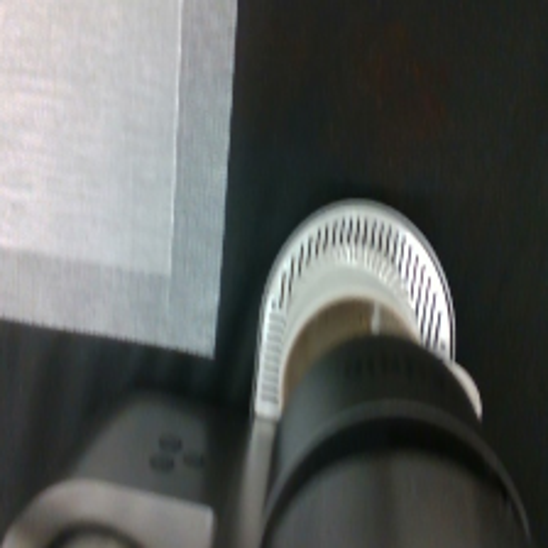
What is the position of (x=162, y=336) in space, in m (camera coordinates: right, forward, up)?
(-0.100, 0.498, -0.034)

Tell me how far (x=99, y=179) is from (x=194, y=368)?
12.7 cm

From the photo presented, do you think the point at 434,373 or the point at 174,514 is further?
the point at 174,514

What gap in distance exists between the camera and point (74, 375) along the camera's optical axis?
0.508 m

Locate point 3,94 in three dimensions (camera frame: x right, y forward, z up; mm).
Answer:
(-220, 479, 95)

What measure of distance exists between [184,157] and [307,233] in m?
0.107

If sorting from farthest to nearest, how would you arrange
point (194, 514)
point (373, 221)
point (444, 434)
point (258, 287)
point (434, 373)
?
point (258, 287)
point (373, 221)
point (194, 514)
point (434, 373)
point (444, 434)

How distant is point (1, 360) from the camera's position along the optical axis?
1.680 feet

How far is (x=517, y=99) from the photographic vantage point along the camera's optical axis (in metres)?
0.450

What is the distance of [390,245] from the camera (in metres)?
0.447

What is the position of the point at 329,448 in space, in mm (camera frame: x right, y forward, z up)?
(17, 223, -43)

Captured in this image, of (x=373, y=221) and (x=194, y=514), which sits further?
(x=373, y=221)

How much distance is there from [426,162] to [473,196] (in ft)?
0.130

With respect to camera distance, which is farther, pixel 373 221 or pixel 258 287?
pixel 258 287

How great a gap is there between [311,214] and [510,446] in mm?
203

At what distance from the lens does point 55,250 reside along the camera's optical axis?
49.5 centimetres

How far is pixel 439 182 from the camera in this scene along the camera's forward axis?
462mm

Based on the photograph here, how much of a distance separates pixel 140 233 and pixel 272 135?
0.120m

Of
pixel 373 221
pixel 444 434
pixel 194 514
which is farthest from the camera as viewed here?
pixel 373 221

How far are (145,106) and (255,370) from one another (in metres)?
0.163

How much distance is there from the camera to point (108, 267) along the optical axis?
1.619 ft

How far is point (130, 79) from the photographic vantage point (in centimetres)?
47.0

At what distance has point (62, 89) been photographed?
1.557 feet
